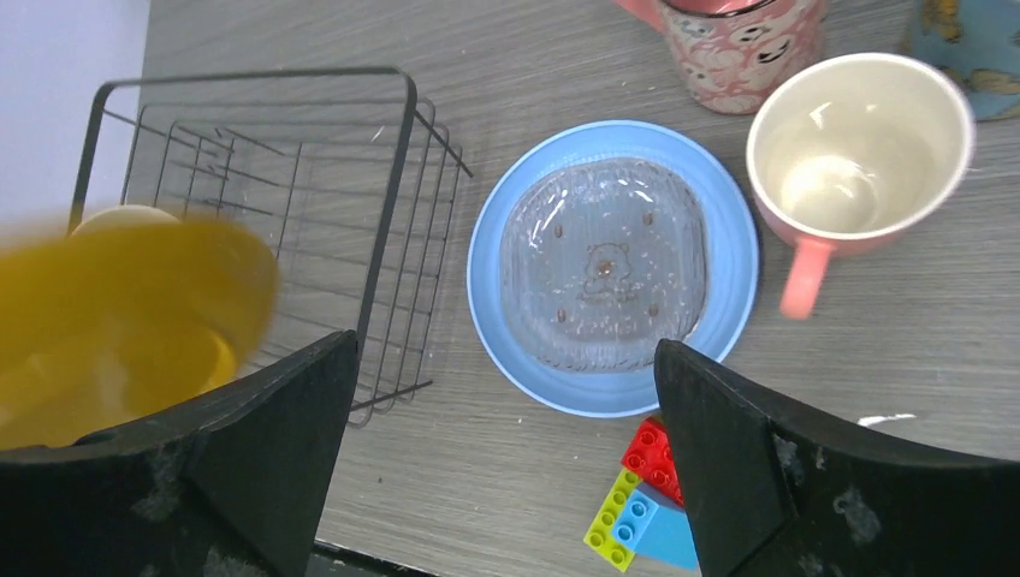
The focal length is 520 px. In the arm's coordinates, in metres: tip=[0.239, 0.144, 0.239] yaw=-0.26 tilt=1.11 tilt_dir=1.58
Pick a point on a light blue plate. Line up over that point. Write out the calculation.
Light blue plate: pixel (606, 396)
Spot straight below the gripper: (671, 364)
Error right in the image ≈ -0.037 m
Error up in the image ≈ -0.020 m
Image right, in the arm's axes = (cos(yaw), sin(yaw)) = (cos(-0.26), sin(-0.26)) = (0.966, -0.257)
Image up, in the arm's axes = (-sin(yaw), cos(yaw)) = (0.257, 0.966)
Move = error right · image right + error up · image up = -0.037 · (0.966, -0.257) + (-0.020) · (0.257, 0.966) = (-0.041, -0.010) m
Goal = tip + move = (0.239, 0.144) + (-0.041, -0.010) = (0.198, 0.134) m
Length of the move = √((-0.041)² + (-0.010)²) = 0.042 m
Lined up before the move (within 0.02 m)? 0.042 ≥ 0.02, so no
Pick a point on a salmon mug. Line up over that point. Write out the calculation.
Salmon mug: pixel (859, 150)
Spot straight below the gripper: (671, 364)
Error right in the image ≈ 0.114 m
Error up in the image ≈ 0.118 m
Image right, in the arm's axes = (cos(yaw), sin(yaw)) = (cos(-0.26), sin(-0.26)) = (0.966, -0.257)
Image up, in the arm's axes = (-sin(yaw), cos(yaw)) = (0.257, 0.966)
Move = error right · image right + error up · image up = 0.114 · (0.966, -0.257) + 0.118 · (0.257, 0.966) = (0.140, 0.085) m
Goal = tip + move = (0.239, 0.144) + (0.140, 0.085) = (0.379, 0.229) m
Length of the move = √(0.140² + 0.085²) = 0.164 m
Lined up before the move (within 0.02 m)? 0.164 ≥ 0.02, so no
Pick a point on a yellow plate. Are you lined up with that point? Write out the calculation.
Yellow plate: pixel (136, 303)
Spot straight below the gripper: (671, 364)
Error right in the image ≈ -0.093 m
Error up in the image ≈ 0.012 m
Image right, in the arm's axes = (cos(yaw), sin(yaw)) = (cos(-0.26), sin(-0.26)) = (0.966, -0.257)
Image up, in the arm's axes = (-sin(yaw), cos(yaw)) = (0.257, 0.966)
Move = error right · image right + error up · image up = -0.093 · (0.966, -0.257) + 0.012 · (0.257, 0.966) = (-0.087, 0.035) m
Goal = tip + move = (0.239, 0.144) + (-0.087, 0.035) = (0.152, 0.179) m
Length of the move = √((-0.087)² + 0.035²) = 0.094 m
Lined up (within 0.02 m)? 0.094 ≥ 0.02, so no
